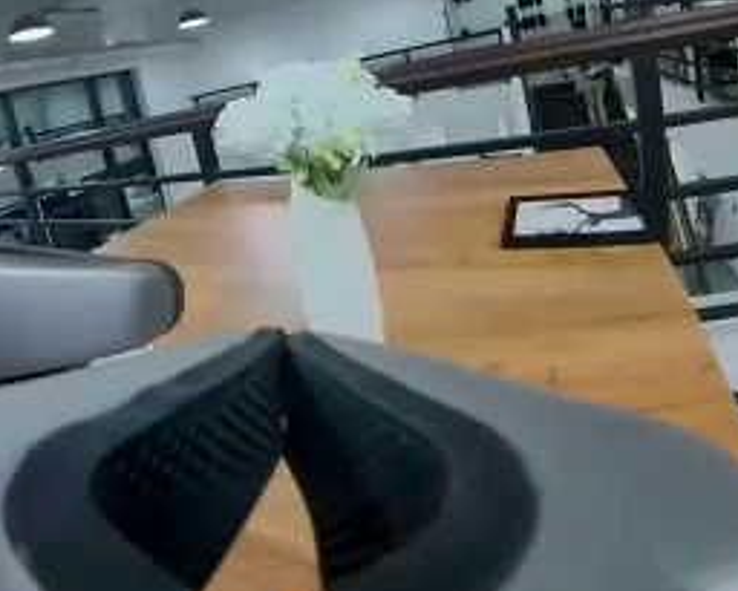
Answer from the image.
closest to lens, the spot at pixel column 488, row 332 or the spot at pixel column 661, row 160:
spot at pixel column 488, row 332
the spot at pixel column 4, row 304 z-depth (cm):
8.8
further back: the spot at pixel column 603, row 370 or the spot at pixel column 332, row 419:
spot at pixel column 603, row 370
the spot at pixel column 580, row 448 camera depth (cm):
6.6
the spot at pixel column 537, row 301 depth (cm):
50.6
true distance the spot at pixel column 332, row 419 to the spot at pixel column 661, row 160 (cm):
114.1
